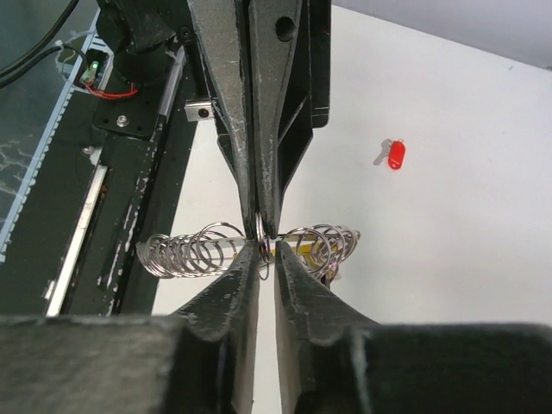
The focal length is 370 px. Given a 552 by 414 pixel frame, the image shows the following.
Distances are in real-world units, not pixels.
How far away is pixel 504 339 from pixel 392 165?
52.4cm

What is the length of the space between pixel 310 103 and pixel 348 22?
20.26 inches

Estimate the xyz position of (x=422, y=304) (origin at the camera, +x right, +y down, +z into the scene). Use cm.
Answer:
(18.3, 12.3, 46.6)

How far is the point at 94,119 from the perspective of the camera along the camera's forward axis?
44.3cm

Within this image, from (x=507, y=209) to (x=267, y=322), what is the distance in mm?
403

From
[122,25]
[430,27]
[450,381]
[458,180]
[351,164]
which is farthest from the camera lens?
[430,27]

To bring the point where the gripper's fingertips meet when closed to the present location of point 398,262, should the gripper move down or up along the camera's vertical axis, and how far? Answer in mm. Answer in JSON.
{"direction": "down", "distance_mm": 54}

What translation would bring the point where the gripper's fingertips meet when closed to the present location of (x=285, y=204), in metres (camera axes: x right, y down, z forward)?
(0.015, -0.020, 0.322)

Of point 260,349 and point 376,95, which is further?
point 376,95

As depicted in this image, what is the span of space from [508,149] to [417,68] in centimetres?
19.7

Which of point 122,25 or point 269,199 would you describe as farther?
point 122,25

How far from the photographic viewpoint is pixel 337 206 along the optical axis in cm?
48.9

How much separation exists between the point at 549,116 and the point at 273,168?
0.719m

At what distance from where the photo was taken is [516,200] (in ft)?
1.858

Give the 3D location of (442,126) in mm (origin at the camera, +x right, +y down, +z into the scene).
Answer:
(262, -127, 586)

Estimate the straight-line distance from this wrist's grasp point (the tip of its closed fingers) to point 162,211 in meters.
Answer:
0.314

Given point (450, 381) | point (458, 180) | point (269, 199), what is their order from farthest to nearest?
point (458, 180)
point (269, 199)
point (450, 381)

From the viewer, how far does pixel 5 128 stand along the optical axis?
1.370 feet

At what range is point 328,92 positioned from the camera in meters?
0.190

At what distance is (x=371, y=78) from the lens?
0.587 metres

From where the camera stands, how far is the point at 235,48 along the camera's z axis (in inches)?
5.70

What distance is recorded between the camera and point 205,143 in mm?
477

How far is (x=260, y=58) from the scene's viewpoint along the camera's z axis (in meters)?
0.143

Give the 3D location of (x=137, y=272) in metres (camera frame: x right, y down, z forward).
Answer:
(-0.152, 0.072, 0.404)

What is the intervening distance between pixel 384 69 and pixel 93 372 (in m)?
0.647

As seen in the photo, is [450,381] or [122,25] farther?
[122,25]

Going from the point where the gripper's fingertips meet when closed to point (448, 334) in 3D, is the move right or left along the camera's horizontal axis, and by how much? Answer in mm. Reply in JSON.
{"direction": "right", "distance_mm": 20}
